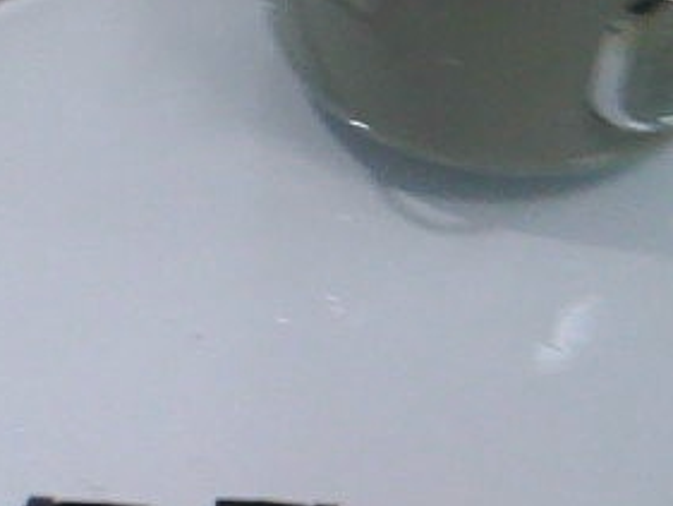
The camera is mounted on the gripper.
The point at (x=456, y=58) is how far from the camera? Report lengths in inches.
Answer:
approx. 20.2 in
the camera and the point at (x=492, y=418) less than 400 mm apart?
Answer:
no
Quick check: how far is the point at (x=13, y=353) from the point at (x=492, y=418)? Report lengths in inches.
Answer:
approx. 8.4 in
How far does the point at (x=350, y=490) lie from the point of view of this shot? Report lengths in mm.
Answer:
approx. 480 mm
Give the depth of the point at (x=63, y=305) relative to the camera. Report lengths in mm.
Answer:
approx. 536 mm
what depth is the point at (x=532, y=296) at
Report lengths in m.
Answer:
approx. 0.546 m
